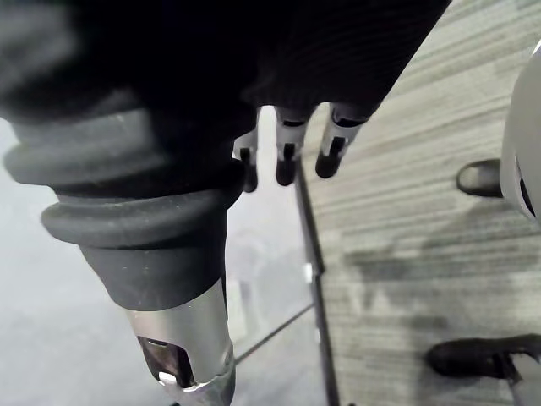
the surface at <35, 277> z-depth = 7.4 inches
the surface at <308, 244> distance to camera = 23.8 inches
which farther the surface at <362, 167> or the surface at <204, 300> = the surface at <362, 167>
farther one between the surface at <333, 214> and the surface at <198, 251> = the surface at <333, 214>
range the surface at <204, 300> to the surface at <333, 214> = 21.9 inches
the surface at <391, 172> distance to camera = 21.1 inches
